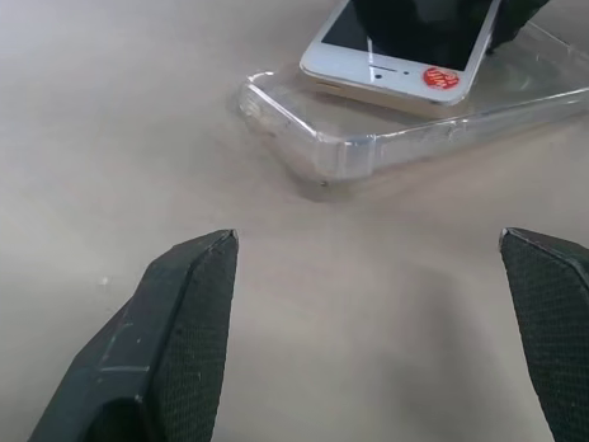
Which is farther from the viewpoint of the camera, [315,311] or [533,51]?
[533,51]

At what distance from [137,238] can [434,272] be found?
0.08m

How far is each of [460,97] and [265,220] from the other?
0.07 m

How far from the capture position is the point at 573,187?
14.2 centimetres

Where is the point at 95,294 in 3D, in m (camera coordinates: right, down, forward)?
(-0.047, 0.017, 0.120)

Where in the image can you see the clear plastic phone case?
(429,128)

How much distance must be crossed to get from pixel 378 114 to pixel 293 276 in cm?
6.7

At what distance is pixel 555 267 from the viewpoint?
75 millimetres

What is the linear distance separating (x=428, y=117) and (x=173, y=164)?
80mm

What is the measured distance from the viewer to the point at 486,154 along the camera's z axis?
0.15 m

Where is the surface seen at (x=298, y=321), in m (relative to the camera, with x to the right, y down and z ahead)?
(0.001, 0.023, 0.114)

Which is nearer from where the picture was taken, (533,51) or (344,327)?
(344,327)

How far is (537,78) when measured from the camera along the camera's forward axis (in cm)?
17.5

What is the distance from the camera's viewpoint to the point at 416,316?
11.4 centimetres

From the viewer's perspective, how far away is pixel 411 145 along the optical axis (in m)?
0.15

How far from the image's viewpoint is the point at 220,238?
101 mm

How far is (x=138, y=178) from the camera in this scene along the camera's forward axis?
14.7 centimetres

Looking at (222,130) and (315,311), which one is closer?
(315,311)
